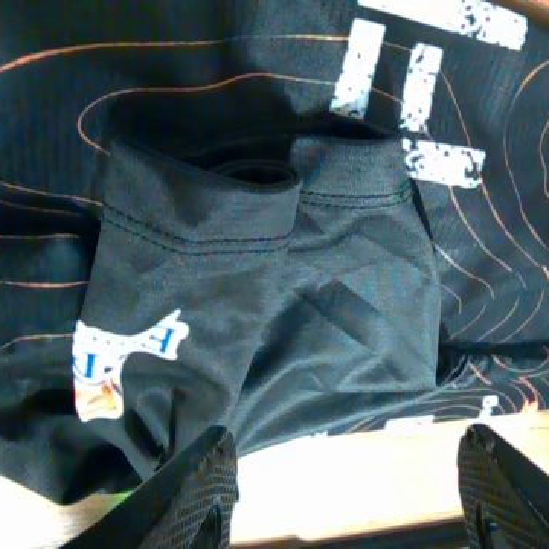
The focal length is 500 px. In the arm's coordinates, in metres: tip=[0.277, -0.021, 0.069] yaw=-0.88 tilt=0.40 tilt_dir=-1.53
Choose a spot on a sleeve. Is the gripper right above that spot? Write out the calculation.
Sleeve: pixel (269, 288)
Going straight down, the gripper lands at: (279, 270)
Gap right in the picture ≈ -0.003 m
Gap up in the picture ≈ -0.010 m
Picture right, in the arm's axes = (cos(yaw), sin(yaw)) = (cos(-0.88), sin(-0.88)) = (0.637, -0.771)
Picture up, in the arm's axes = (-sin(yaw), cos(yaw)) = (0.771, 0.637)
Move = gap right · picture right + gap up · picture up = -0.003 · (0.637, -0.771) + (-0.010) · (0.771, 0.637) = (-0.010, -0.004) m
New position = tip + move = (0.277, -0.021) + (-0.010, -0.004) = (0.267, -0.025) m
Length of the move = √((-0.010)² + (-0.004)²) = 0.011 m
Lined up (within 0.02 m)? 0.011 < 0.02, so yes
